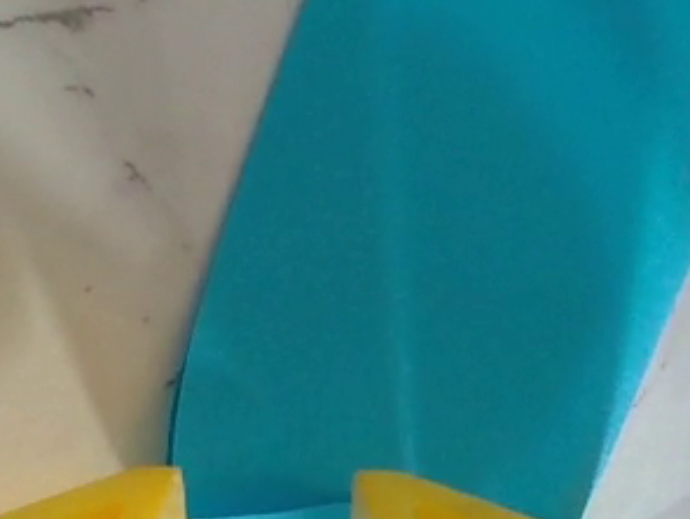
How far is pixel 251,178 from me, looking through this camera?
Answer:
The distance from the camera to pixel 251,178 is 9.5 centimeters.
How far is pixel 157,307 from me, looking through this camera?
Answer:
The distance from the camera to pixel 157,307 is 9.2 centimeters.
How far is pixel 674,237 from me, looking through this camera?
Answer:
The distance from the camera to pixel 674,237 is 16.3 centimeters.
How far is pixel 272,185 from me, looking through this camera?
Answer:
The distance from the camera to pixel 272,185 is 9.8 centimeters.
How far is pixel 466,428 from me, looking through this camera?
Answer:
The distance from the camera to pixel 466,428 is 13.5 centimeters.
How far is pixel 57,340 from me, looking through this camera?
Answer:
The distance from the camera to pixel 57,340 is 8.4 centimeters.
